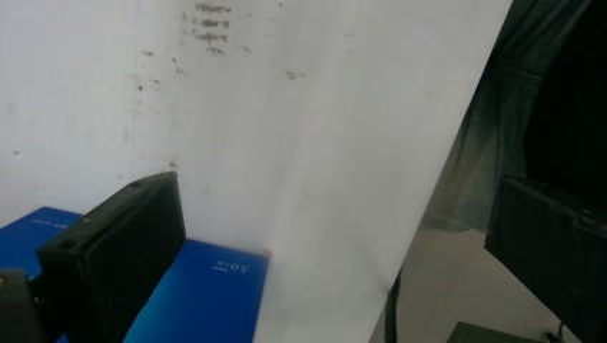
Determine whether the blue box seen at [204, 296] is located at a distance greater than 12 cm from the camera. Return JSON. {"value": true}
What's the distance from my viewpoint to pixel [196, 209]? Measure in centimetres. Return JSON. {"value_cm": 32.1}
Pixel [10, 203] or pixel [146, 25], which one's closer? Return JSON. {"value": "pixel [146, 25]"}
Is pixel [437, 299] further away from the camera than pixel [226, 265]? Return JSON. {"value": true}
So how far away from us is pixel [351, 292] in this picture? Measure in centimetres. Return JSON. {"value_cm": 35.4}
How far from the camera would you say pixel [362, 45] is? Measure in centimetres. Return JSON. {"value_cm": 26.3}
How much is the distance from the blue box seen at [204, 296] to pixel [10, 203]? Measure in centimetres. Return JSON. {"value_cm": 24.0}
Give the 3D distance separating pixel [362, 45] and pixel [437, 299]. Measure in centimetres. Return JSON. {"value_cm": 124.1}
